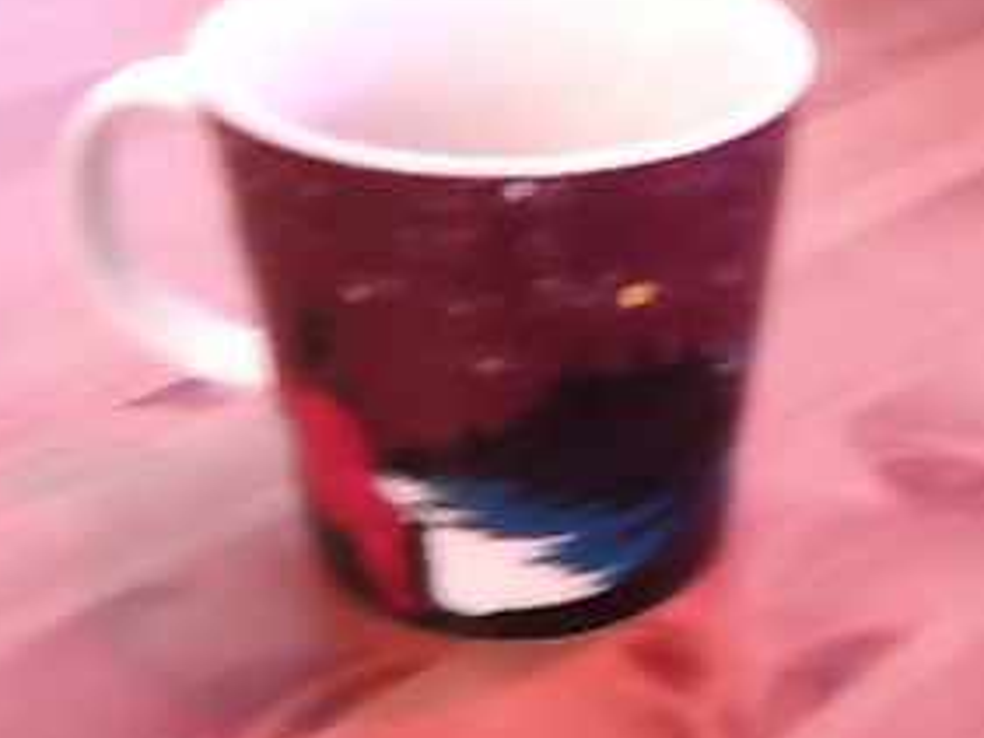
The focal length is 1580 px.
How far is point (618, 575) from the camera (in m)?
0.23
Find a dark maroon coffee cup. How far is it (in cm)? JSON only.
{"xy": [428, 225], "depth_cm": 18.4}
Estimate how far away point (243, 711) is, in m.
0.22
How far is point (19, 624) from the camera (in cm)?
23.6
